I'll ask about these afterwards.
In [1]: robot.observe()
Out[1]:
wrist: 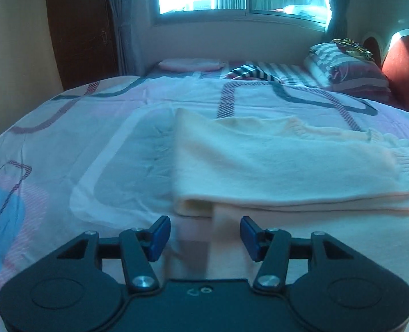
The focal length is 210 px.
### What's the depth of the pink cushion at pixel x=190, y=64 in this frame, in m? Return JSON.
{"answer_m": 1.537}

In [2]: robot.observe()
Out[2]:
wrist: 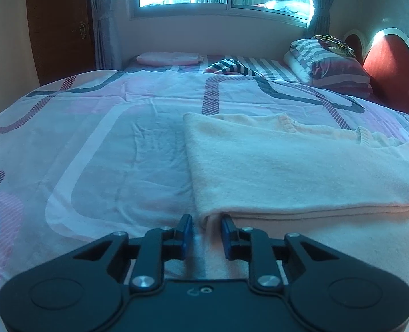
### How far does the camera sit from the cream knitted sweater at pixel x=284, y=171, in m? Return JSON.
{"answer_m": 0.186}

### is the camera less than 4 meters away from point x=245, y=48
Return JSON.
{"answer": true}

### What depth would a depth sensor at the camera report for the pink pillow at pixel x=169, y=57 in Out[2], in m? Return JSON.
{"answer_m": 1.486}

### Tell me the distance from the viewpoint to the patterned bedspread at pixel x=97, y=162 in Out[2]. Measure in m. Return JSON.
{"answer_m": 0.209}

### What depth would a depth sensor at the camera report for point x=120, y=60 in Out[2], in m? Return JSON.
{"answer_m": 1.660}

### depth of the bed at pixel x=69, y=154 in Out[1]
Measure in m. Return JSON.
{"answer_m": 0.252}

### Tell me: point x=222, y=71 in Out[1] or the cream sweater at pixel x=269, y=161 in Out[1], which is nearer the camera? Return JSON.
{"answer": "cream sweater at pixel x=269, y=161 in Out[1]"}

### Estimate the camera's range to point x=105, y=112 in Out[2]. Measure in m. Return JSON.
{"answer_m": 0.294}

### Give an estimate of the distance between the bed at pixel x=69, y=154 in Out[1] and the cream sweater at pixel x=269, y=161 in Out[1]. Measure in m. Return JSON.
{"answer_m": 0.256}

